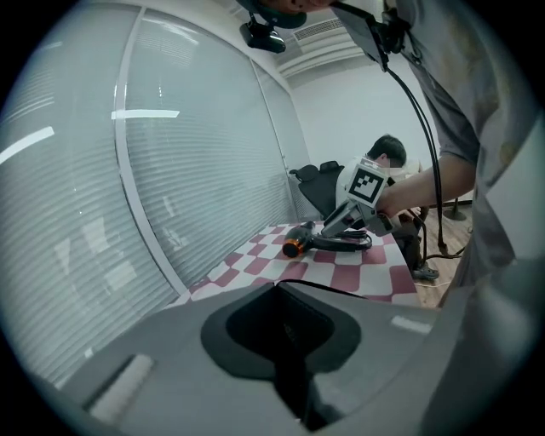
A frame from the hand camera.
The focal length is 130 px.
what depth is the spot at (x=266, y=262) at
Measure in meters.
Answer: 0.44 m.
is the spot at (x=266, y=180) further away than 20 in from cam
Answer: Yes.
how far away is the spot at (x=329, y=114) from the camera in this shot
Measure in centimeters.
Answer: 152 cm.
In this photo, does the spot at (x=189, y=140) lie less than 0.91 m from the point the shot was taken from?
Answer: Yes.
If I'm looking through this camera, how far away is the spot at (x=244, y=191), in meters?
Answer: 0.72 m.
